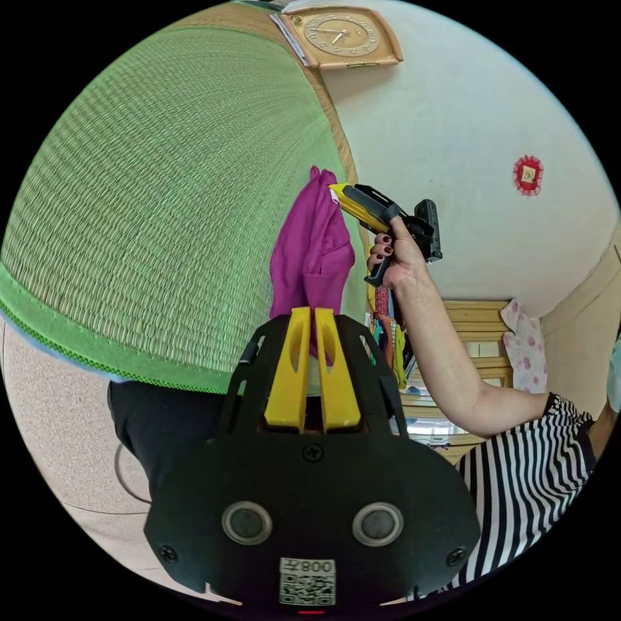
How far back from the lens is the point at 410,250? -> 226 millimetres
Guess how far the point at 284,286 is from the lens. -> 204 millimetres
depth of the point at 262,264 relative to the point at 356,423, how much more -> 127 millimetres
More than 40 millimetres between the camera and the point at 258,402? -> Yes
Check which of the point at 366,233 and the point at 436,193 is farther from the camera. -> The point at 366,233
The point at 258,402 is how far from the point at 356,423? -> 39 millimetres
